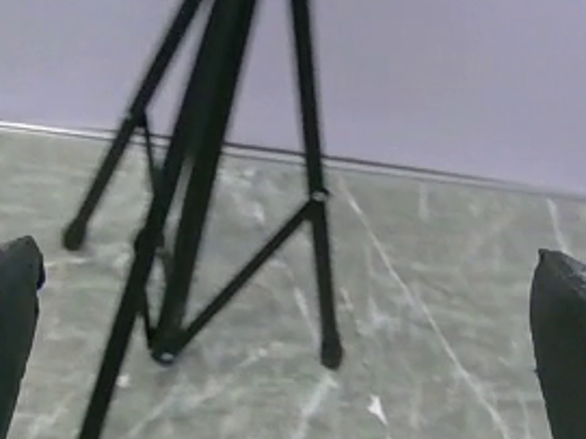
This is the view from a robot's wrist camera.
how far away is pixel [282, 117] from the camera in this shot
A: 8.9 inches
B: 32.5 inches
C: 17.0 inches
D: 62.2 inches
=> B: 32.5 inches
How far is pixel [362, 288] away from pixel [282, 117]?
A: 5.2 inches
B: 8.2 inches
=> B: 8.2 inches
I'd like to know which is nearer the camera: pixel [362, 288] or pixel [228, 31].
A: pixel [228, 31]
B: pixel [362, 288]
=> A: pixel [228, 31]
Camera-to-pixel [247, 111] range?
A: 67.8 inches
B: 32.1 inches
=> B: 32.1 inches
